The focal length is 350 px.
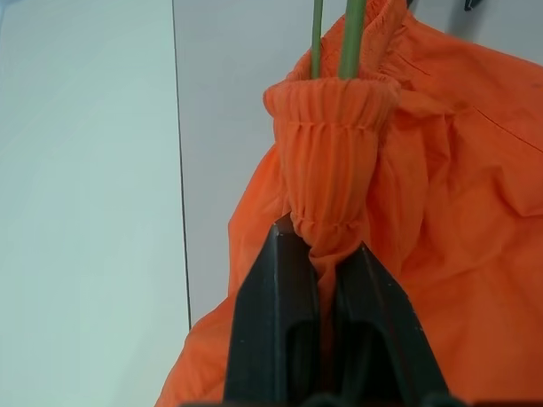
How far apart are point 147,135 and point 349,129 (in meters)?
0.376

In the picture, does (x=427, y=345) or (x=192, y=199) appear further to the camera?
(x=192, y=199)

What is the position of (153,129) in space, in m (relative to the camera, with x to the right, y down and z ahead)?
(-0.133, -0.083, 0.398)

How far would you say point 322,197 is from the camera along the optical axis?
0.214ft

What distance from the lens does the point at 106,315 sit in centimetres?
34.0

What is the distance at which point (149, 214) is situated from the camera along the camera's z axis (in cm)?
36.1

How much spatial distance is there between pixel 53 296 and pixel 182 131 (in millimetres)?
227

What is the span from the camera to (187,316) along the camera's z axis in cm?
30.4

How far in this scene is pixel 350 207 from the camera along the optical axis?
0.218ft

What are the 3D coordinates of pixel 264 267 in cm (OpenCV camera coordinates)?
(-0.1, 1.2, 6.7)

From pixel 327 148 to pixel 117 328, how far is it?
335 mm

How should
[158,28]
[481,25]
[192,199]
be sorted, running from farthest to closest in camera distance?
[158,28], [192,199], [481,25]

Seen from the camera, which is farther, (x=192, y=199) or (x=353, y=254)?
(x=192, y=199)

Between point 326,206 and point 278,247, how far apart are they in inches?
0.48

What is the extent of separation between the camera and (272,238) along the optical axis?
7.1 cm

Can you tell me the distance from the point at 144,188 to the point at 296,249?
13.32 inches

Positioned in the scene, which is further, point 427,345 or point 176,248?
point 176,248

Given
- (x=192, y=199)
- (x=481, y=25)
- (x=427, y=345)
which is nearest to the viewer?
(x=427, y=345)

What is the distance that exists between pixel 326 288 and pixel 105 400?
0.330 m

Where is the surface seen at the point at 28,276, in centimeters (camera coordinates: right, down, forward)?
(-28.2, 8.5, 40.5)

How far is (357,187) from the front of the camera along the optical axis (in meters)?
0.065

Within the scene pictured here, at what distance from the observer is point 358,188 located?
0.065 metres

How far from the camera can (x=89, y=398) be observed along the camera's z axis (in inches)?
12.48
